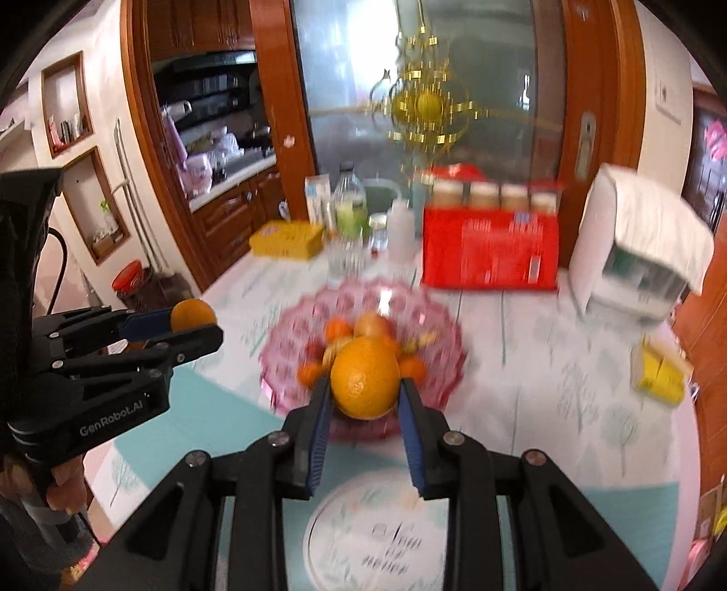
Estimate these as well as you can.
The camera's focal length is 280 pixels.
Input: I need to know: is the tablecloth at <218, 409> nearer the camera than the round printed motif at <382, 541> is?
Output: nope
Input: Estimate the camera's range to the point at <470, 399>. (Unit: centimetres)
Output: About 36.1 cm.
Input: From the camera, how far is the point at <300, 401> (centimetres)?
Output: 33.5 cm or so.
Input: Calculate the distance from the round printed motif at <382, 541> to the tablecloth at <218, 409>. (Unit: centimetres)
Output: approx 30.7 cm
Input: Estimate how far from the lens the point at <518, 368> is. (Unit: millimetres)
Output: 385 mm from the camera.
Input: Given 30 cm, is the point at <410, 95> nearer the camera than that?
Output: nope
